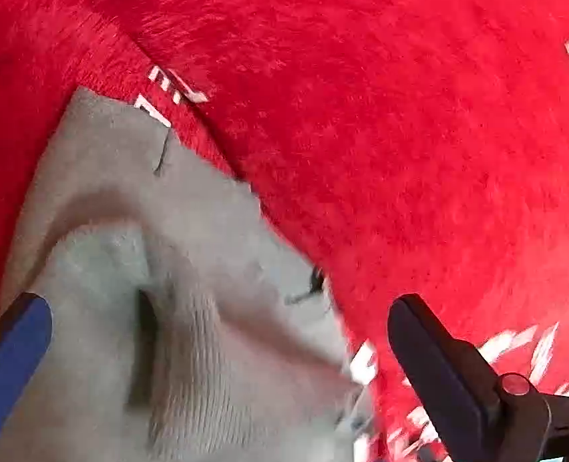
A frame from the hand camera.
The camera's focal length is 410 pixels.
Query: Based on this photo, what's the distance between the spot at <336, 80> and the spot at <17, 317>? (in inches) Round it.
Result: 9 in
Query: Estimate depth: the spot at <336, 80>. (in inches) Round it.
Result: 10 in
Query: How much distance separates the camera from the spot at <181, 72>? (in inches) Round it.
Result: 11 in
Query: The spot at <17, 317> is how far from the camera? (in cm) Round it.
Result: 9 cm
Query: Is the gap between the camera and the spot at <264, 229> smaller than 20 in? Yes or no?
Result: Yes
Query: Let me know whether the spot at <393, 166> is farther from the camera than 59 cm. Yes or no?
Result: No
